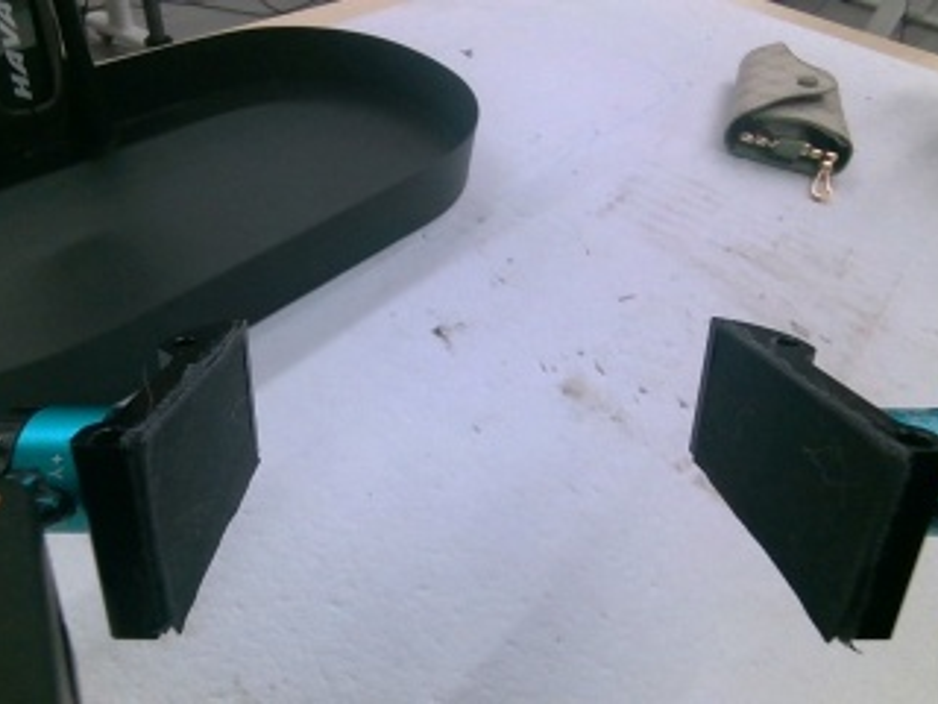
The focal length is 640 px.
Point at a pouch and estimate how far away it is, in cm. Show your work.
Pixel: (792, 118)
Edge pixels: (731, 91), (844, 123)
Size in the image = √((844 - 731)² + (123 - 91)²) = 117 px
Physical size ≈ 6.2 cm
Distance from the camera = focal length · physical size / size in the image = 640 · 6.2 / 117 = 33.9 cm
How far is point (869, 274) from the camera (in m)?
0.288
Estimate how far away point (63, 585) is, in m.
0.159
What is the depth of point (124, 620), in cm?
7.3
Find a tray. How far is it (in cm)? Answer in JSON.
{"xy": [92, 280], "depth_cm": 23.4}
